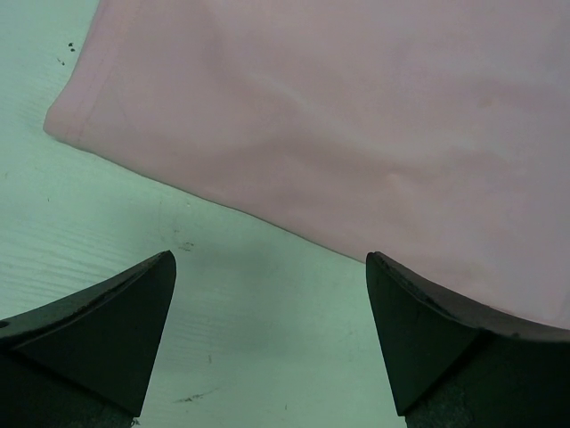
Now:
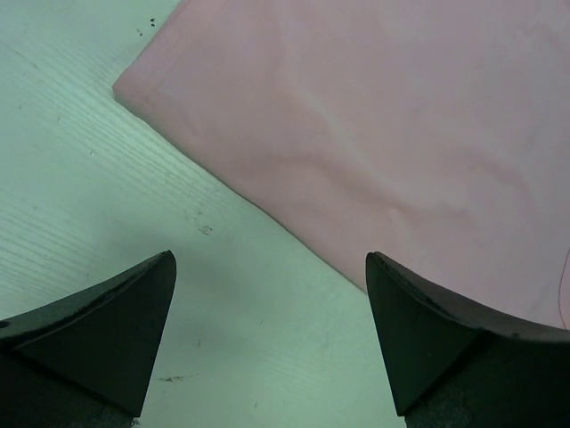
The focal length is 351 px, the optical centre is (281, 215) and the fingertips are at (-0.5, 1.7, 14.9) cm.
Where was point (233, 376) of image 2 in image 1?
[255, 384]
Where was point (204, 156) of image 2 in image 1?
[164, 172]
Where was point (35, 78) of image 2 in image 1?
out of view
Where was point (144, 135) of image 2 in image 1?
[96, 167]
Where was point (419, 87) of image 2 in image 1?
[396, 25]
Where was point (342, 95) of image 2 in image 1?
[303, 63]
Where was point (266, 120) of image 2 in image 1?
[221, 116]
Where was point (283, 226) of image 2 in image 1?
[270, 222]
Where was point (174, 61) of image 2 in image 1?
[104, 81]
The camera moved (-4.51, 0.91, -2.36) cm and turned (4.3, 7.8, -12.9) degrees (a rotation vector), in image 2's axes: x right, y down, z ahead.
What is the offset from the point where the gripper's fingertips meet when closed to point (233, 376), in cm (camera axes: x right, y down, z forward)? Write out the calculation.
Match in image 1: (255, 384)
Lens distortion: small
Without the rotation = (255, 384) rotated by (-4.3, -7.8, 12.9) degrees = (161, 406)
Shift in x = 161 - 233 = -72 px
Pixels from centre = 161 - 281 = -120 px
Depth = (focal length * move right - pixels from centre * move ahead) / shift = (351 * (-4.51) - (-120) * (-2.36)) / (-72) = (-1583.01 - 283.2) / (-72) = -1866.21 / (-72) = 25.9 cm
Right of the camera ≈ -3.6 cm
Down from the camera ≈ 12.0 cm
From the fingertips = (right, down, depth) - fingertips = (-3.6, 12.0, 25.9) - (-0.5, 1.7, 14.9) = (-3.1, 10.3, 11.0) cm
Between the fingers? no
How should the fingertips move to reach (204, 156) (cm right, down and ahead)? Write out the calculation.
Match in image 1: (164, 172)
Lens distortion: small
Without the rotation = (164, 172) rotated by (-4.3, -7.8, 12.9) degrees = (120, 165)
Shift in x = 120 - 204 = -84 px
Pixels from centre = 120 - 281 = -161 px
Depth = (focal length * move right - pixels from centre * move ahead) / shift = (351 * (-4.51) - (-161) * (-2.36)) / (-84) = (-1583.01 - 379.96) / (-84) = -1962.97 / (-84) = 23.4 cm
Right of the camera = (x - centre x) * depth / focal length = (204 - 281) * 23.4 / 351 = -5.1 cm
Down from the camera = (y - centre y) * depth / focal length = (156 - 215) * 23.4 / 351 = -3.9 cm
From the fingertips = (right, down, depth) - fingertips = (-5.1, -3.9, 23.4) - (-0.5, 1.7, 14.9) = (-4.6, -5.6, 8.5) cm
Between the fingers? no
